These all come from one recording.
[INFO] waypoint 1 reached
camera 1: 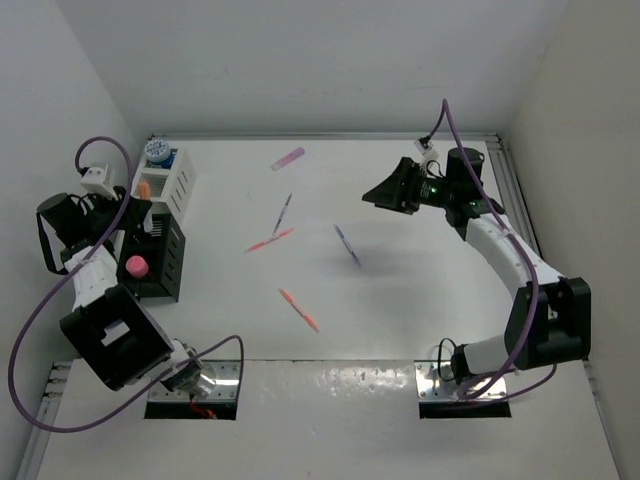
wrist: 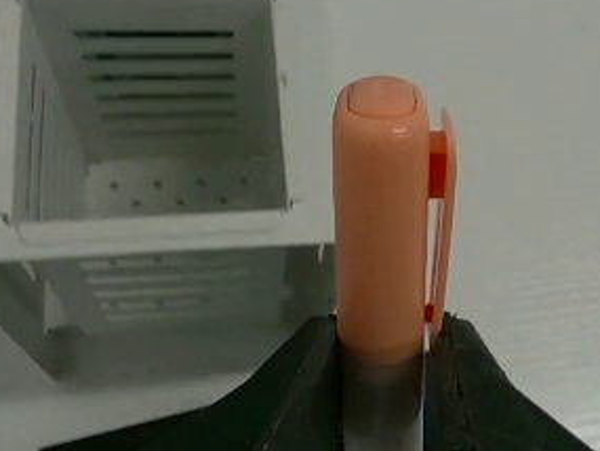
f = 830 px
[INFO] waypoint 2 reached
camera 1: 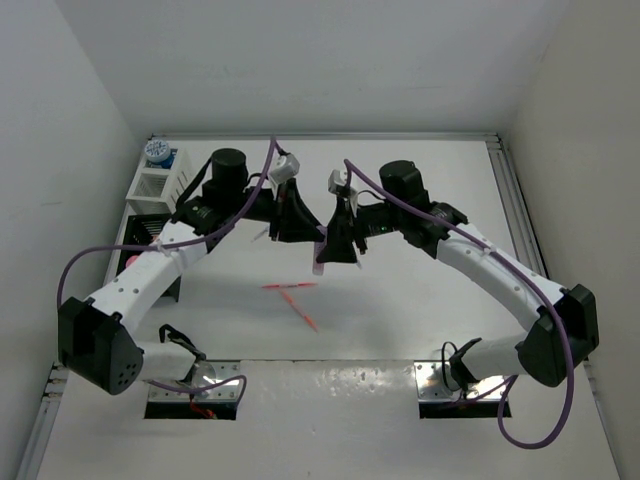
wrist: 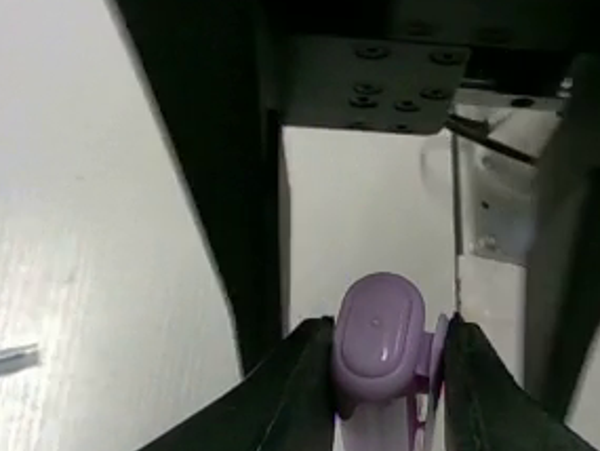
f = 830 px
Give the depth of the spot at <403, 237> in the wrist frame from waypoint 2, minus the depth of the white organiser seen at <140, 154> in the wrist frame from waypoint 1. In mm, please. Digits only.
188
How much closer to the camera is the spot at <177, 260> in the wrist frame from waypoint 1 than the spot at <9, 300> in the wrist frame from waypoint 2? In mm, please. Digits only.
208
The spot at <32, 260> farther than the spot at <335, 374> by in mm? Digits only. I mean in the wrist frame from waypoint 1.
86
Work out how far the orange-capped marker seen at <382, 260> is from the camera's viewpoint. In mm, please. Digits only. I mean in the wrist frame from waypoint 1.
123
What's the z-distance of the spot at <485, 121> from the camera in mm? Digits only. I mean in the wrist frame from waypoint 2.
581
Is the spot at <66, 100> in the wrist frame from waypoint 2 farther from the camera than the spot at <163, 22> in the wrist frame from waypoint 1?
Yes
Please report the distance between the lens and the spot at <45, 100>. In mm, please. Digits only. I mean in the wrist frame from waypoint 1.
282
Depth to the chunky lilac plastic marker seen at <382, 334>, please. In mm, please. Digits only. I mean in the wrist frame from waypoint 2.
130
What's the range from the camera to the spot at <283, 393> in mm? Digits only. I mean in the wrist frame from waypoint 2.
107
